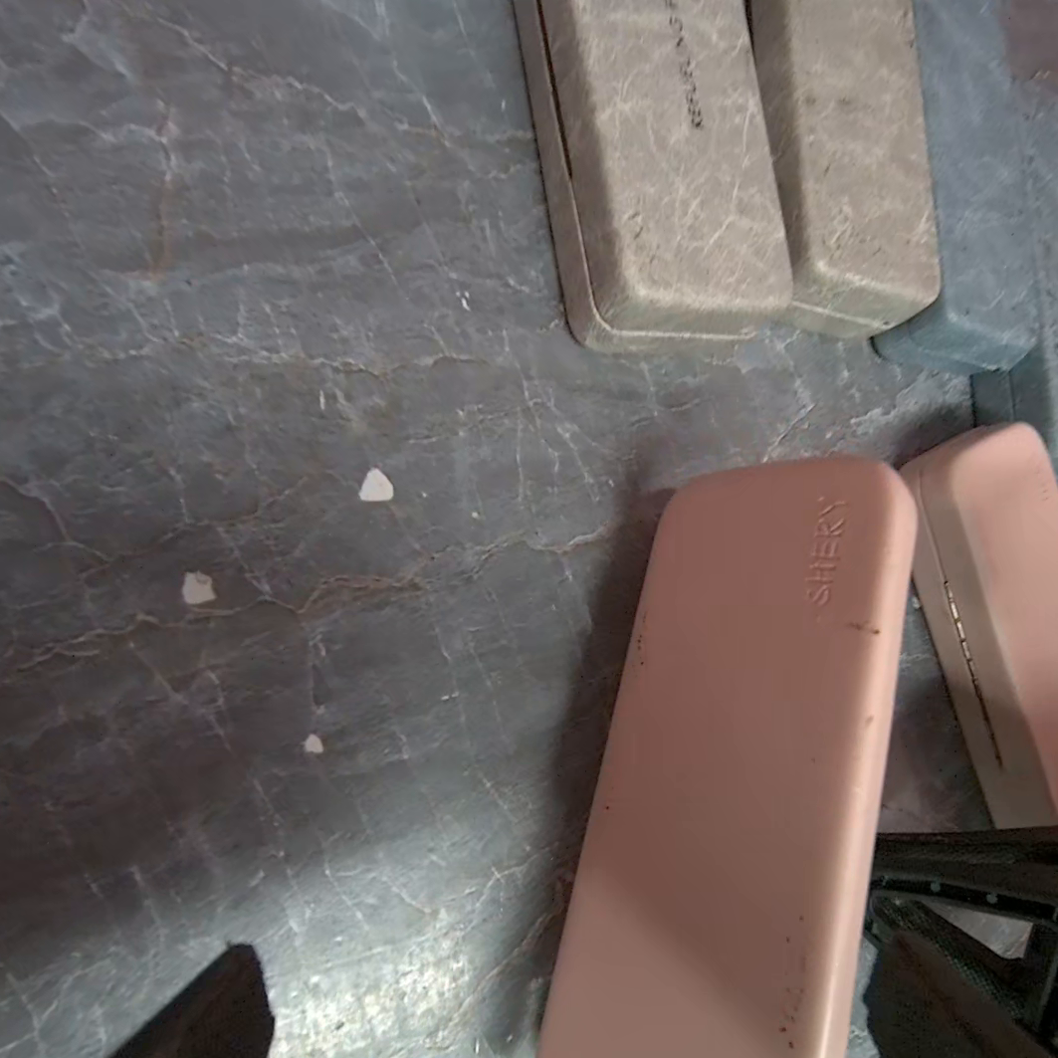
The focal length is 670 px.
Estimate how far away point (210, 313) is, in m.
0.16
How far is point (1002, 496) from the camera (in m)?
0.26
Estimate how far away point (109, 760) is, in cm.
14.6
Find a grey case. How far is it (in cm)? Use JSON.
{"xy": [643, 93], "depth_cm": 18.8}
